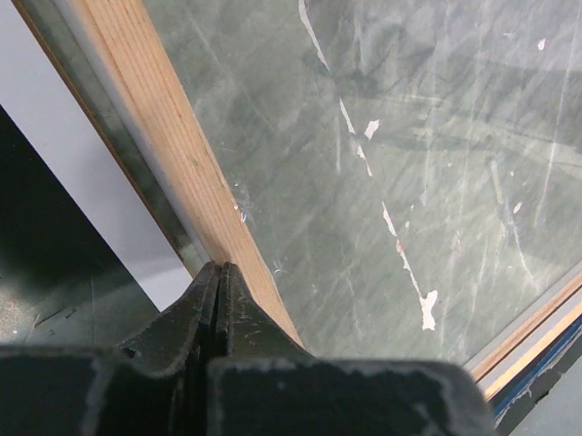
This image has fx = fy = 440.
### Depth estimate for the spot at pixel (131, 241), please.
13.8 centimetres

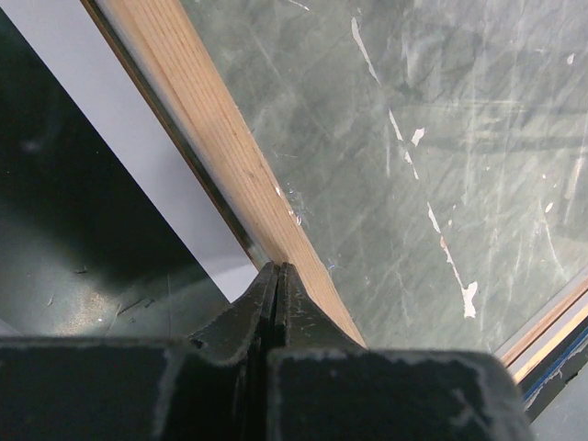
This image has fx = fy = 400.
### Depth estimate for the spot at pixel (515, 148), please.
22.3 centimetres

